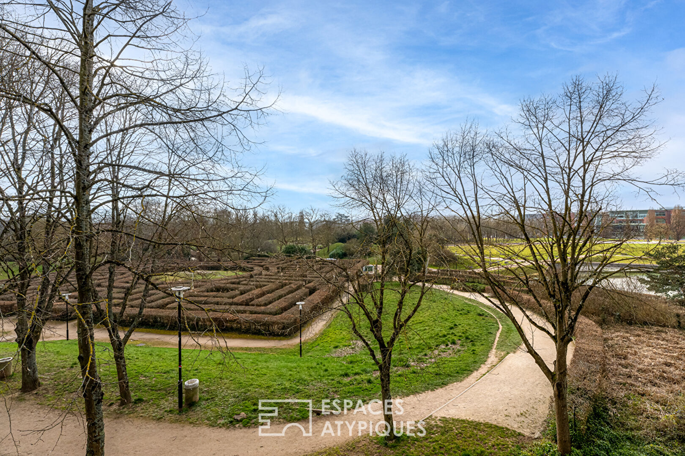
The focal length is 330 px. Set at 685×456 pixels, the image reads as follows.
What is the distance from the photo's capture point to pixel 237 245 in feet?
17.9

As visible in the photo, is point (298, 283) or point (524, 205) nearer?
point (524, 205)

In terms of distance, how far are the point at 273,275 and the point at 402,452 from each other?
65.0 ft

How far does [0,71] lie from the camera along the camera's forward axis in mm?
3092

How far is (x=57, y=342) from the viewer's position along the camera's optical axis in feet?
44.7

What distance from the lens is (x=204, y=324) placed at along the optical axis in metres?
15.8

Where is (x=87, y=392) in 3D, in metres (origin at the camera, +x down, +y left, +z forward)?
(2.07, 3.19, 4.07)

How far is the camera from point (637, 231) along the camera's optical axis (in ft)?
22.5

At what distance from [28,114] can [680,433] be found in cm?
1311

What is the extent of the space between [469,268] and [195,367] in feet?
29.7

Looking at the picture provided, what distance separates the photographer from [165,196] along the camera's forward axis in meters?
3.46

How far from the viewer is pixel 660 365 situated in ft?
35.0

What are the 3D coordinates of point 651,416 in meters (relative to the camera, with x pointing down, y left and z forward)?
(4.49, -7.35, 7.73)

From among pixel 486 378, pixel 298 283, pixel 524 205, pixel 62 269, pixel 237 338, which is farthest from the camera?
pixel 298 283

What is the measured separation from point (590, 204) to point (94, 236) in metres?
8.86

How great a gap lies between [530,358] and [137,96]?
44.9 ft

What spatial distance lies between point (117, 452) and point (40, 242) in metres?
4.39

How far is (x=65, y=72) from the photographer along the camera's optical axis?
4770 mm

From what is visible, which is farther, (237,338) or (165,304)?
(165,304)

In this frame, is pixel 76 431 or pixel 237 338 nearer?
pixel 76 431

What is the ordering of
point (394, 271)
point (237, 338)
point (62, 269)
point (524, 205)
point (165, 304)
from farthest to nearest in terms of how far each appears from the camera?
point (165, 304) > point (237, 338) > point (394, 271) > point (524, 205) > point (62, 269)

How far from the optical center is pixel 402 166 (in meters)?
9.77

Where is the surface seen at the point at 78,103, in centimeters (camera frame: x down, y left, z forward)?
(-158, 335, 412)
